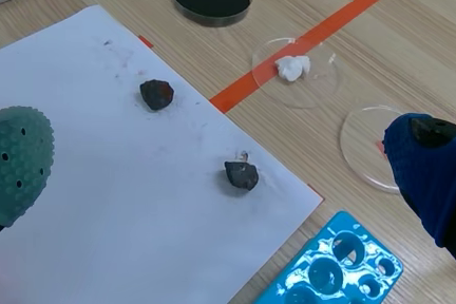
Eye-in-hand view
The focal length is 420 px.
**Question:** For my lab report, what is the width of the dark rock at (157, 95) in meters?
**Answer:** 0.024m

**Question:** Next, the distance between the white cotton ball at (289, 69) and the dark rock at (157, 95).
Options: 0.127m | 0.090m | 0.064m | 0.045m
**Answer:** 0.127m

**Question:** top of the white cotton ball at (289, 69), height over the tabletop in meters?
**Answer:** 0.016m

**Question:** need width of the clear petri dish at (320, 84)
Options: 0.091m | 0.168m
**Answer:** 0.091m

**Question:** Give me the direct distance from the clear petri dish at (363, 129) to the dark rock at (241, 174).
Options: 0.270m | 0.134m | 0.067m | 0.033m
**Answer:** 0.134m

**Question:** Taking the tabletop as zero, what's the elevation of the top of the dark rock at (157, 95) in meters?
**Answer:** 0.018m

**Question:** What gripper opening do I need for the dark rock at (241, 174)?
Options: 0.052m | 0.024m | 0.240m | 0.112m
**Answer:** 0.024m

